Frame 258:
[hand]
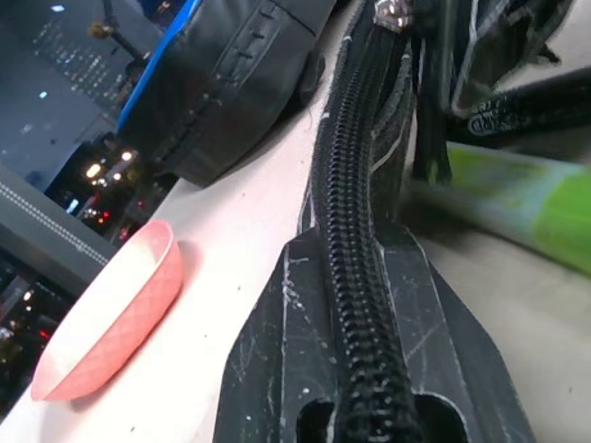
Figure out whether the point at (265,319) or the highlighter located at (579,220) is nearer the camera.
The point at (265,319).
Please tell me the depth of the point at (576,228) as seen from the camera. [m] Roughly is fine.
Roughly 0.12 meters.
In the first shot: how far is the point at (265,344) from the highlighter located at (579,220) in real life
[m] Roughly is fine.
Roughly 0.09 meters.
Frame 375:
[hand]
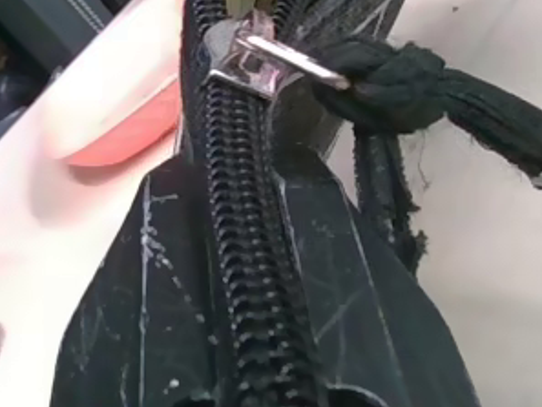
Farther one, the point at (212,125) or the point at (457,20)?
The point at (457,20).
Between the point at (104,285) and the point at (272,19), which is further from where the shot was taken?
The point at (272,19).
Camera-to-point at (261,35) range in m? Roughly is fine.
Roughly 0.08 meters.
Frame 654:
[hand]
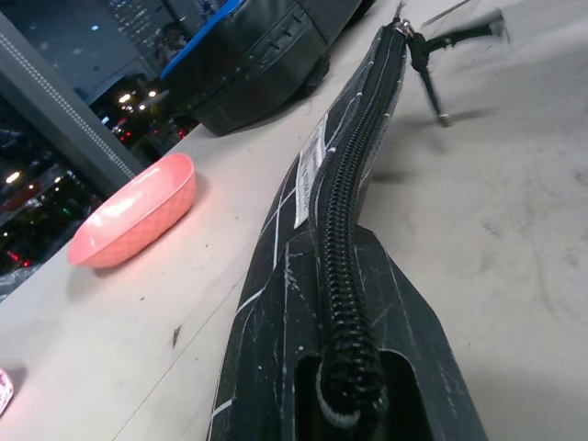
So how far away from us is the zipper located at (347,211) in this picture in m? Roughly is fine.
Roughly 0.08 meters.
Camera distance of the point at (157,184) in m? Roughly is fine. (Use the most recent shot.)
Roughly 0.40 meters.
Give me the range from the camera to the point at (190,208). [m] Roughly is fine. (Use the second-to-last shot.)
Roughly 0.07 meters.
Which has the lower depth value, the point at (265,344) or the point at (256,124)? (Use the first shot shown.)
The point at (265,344).
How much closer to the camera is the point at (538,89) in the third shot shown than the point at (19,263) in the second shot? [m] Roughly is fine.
0.18 meters.
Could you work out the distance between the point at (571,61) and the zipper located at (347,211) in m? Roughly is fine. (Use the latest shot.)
Roughly 0.21 meters.
